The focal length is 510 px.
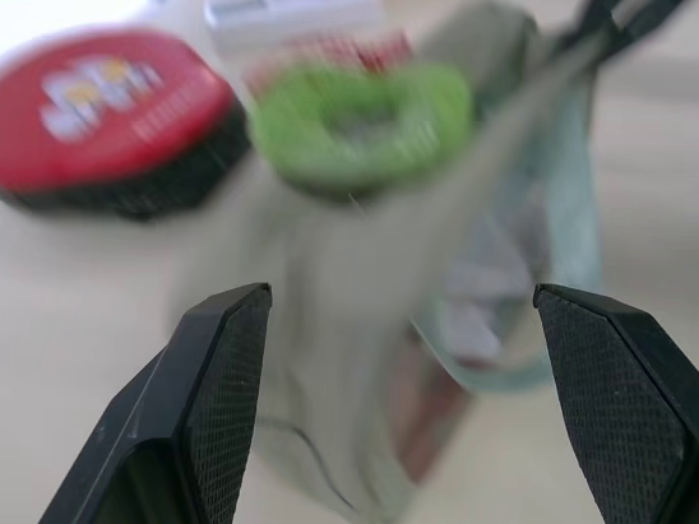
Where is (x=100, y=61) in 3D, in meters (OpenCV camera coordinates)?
(-0.207, -0.166, 0.420)

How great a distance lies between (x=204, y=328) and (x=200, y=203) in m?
0.350

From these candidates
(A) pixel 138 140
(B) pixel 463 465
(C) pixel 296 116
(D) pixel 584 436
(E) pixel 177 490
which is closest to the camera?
(E) pixel 177 490

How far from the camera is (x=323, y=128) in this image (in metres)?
0.168

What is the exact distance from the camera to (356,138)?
166 mm

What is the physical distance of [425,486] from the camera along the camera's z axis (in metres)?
0.240

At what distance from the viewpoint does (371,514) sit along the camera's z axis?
22.4 centimetres

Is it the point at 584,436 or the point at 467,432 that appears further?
the point at 467,432

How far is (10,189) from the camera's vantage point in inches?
14.30

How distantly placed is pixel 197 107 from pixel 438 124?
25.1 cm

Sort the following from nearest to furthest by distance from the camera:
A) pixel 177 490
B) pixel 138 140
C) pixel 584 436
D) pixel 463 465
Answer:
pixel 177 490 → pixel 584 436 → pixel 463 465 → pixel 138 140

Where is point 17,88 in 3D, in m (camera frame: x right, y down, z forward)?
(-0.266, -0.139, 0.405)

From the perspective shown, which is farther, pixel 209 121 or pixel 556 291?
pixel 209 121

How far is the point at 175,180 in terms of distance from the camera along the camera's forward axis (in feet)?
1.164

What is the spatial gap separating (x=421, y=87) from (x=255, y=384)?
12.0cm

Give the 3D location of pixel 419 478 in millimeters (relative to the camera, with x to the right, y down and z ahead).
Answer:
(34, 105, 241)

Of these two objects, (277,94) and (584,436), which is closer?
(584,436)

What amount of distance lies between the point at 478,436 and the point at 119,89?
0.359 meters

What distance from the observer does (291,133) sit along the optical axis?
166 millimetres

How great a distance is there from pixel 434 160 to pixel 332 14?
0.447 meters

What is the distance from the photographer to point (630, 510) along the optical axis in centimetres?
6.8

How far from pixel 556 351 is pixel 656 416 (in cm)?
3.2

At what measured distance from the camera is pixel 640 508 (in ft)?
0.217
